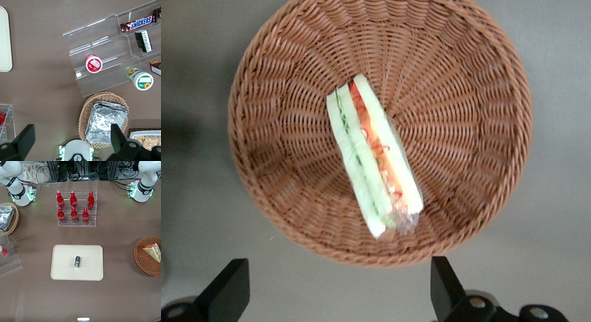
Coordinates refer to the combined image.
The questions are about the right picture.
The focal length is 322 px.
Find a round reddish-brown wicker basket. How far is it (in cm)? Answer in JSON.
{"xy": [466, 57], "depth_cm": 32.8}
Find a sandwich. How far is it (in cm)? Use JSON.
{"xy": [371, 157], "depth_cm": 27.6}
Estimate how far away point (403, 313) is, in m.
0.429
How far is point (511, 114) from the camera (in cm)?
31.5
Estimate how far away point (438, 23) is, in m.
0.309
